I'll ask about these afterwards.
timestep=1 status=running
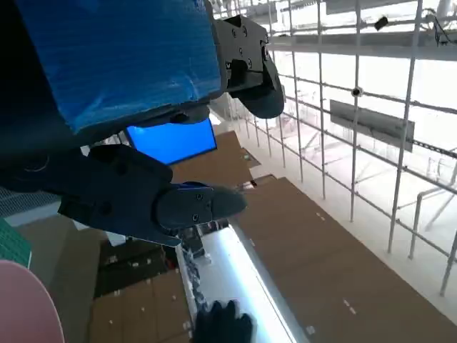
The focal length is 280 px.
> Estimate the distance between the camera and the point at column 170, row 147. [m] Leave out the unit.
1.133
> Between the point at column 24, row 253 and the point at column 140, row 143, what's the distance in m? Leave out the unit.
0.643
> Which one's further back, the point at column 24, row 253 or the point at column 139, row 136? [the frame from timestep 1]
point at column 139, row 136
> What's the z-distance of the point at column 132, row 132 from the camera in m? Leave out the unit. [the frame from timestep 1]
1.046
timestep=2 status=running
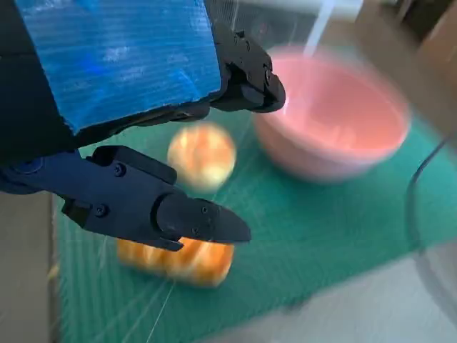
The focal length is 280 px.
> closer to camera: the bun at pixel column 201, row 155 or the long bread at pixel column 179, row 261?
long bread
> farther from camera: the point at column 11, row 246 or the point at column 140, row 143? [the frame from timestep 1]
point at column 140, row 143
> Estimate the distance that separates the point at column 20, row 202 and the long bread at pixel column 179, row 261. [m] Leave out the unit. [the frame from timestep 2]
0.185
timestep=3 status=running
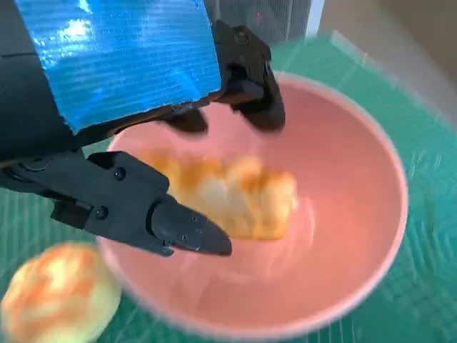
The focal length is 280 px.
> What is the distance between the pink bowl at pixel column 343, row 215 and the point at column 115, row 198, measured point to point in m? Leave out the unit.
0.187
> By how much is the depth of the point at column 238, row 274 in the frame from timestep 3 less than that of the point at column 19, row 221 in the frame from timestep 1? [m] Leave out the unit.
0.815
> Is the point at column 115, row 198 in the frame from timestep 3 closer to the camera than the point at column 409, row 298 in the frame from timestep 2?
yes
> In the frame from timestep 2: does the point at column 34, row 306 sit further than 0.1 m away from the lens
yes
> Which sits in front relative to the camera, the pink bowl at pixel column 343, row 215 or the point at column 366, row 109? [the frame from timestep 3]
pink bowl at pixel column 343, row 215
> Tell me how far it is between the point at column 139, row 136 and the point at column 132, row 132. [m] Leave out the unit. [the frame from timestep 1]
0.029
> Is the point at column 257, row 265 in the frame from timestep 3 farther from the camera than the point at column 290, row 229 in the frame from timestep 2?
no
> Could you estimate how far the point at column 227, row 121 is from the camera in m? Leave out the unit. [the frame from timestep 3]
0.256
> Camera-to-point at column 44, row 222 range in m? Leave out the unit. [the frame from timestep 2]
0.278
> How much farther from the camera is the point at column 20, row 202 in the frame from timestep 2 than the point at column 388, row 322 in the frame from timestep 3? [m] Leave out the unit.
0.072
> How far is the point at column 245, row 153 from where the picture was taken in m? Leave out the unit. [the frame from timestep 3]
0.264
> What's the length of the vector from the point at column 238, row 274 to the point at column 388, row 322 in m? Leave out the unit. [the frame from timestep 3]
0.120
